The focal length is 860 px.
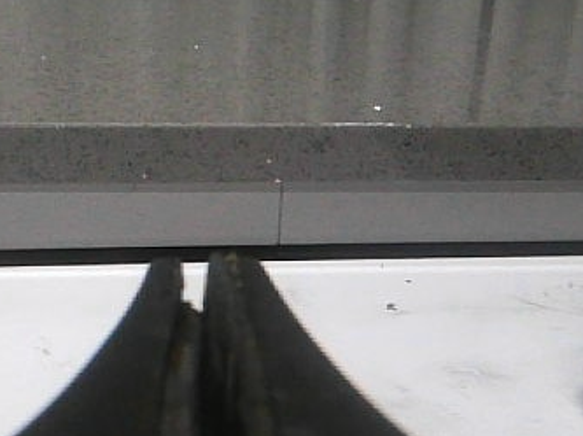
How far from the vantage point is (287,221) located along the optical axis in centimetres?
56.6

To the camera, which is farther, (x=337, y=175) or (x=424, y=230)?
(x=424, y=230)

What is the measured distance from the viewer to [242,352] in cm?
9.0

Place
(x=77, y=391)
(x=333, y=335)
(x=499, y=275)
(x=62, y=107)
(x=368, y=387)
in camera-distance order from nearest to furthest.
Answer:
1. (x=77, y=391)
2. (x=368, y=387)
3. (x=333, y=335)
4. (x=62, y=107)
5. (x=499, y=275)

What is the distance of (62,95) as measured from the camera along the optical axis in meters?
0.555

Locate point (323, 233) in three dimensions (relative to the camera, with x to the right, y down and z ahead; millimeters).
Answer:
(21, 10, 577)

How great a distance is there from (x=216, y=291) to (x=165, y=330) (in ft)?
0.046

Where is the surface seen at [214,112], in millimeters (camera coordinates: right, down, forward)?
(-49, -66, 541)

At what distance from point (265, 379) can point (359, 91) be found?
53.0cm

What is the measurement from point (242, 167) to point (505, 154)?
0.168m

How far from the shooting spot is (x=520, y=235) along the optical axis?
0.602 m

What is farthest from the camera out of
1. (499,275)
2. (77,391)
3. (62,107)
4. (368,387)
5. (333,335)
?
(499,275)

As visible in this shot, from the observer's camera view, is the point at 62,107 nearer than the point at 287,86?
Yes

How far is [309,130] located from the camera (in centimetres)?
53.1

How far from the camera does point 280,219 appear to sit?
1.850 feet

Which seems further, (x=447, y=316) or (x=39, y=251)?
(x=39, y=251)

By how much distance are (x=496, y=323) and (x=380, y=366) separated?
0.296 ft

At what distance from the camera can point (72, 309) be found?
0.497 metres

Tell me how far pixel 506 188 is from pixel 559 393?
6.10 inches

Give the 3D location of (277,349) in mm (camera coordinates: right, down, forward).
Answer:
(-2, 13, 90)

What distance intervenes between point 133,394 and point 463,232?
0.530 meters

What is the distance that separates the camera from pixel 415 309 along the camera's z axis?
52.8 centimetres

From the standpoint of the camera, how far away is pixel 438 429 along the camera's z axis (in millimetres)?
430
